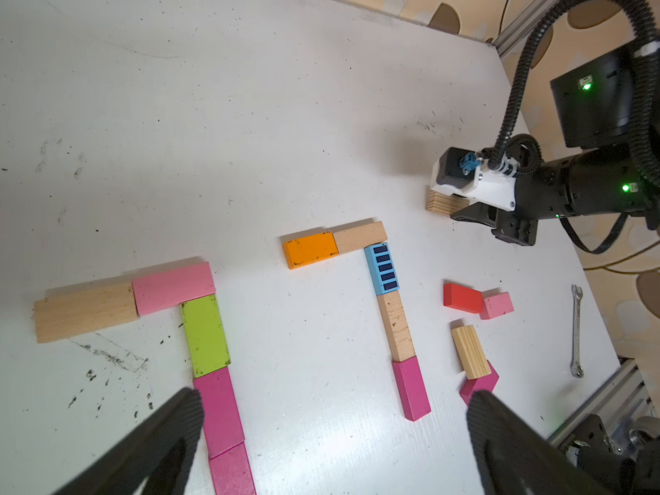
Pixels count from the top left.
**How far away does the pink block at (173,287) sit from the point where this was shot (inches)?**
9.6 in from the camera.

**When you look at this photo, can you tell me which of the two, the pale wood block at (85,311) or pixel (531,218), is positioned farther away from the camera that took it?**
Looks like pixel (531,218).

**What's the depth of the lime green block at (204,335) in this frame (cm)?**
The camera is 24.3 cm from the lime green block at (204,335).

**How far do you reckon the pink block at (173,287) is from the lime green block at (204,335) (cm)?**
That's roughly 4.7 cm.

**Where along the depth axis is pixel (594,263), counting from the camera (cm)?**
Estimated at 58.7 cm.

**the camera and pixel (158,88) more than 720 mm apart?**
Nope.

